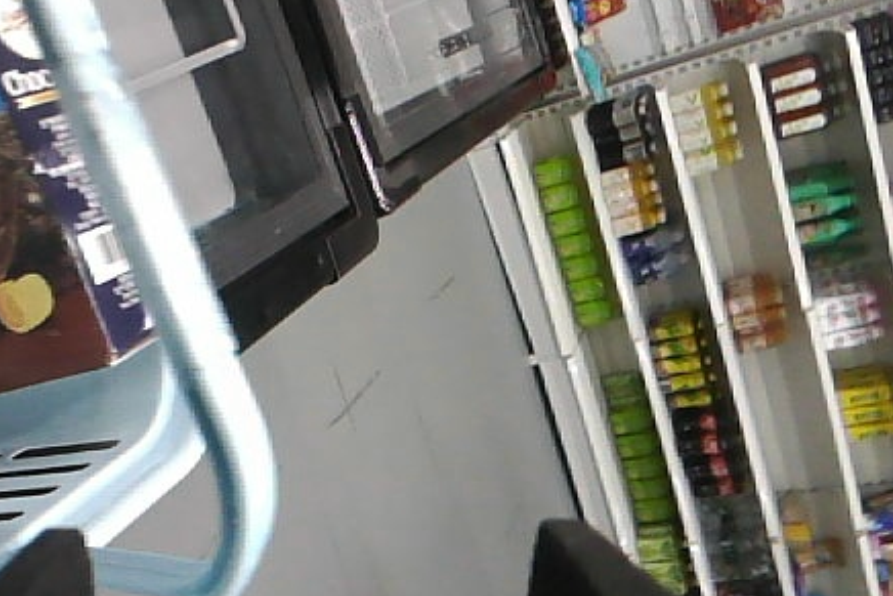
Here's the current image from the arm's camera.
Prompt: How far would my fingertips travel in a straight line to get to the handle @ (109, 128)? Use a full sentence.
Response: Measured from the fingertips, the handle @ (109, 128) is 8.5 centimetres away.

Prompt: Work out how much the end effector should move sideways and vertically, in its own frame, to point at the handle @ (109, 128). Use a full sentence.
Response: In the gripper's own frame, pointing the fingers straight at the handle @ (109, 128) calls for a shift of 3.2 centimetres left and 4.3 centimetres up.

